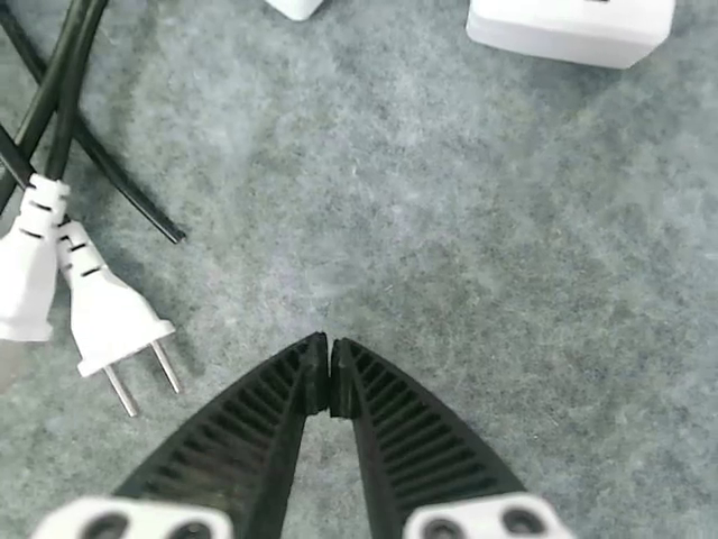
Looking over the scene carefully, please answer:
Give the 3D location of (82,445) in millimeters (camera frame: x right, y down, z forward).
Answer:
(-81, 49, 142)

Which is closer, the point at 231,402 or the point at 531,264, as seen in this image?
the point at 231,402

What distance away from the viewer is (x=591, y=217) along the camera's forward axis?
0.500 ft

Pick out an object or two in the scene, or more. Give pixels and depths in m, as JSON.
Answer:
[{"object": "white two-prong plug", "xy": [112, 325], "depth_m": 0.131}, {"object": "white outlet socket", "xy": [573, 29], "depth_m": 0.129}]

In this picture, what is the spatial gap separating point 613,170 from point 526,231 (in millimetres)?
32

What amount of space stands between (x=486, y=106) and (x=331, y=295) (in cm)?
7.1

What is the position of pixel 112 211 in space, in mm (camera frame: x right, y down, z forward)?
(-71, -16, 140)

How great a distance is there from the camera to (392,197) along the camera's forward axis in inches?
5.76

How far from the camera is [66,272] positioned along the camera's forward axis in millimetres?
134

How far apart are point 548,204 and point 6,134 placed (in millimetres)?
147

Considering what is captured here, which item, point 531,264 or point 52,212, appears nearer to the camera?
point 52,212

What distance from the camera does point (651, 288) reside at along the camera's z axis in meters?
0.156

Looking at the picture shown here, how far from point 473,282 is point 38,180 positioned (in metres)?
0.118

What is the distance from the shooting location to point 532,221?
0.151m

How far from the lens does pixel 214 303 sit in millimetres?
144

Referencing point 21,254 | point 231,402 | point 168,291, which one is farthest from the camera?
point 168,291

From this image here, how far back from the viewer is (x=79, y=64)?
0.445 feet

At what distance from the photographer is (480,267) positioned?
0.150m
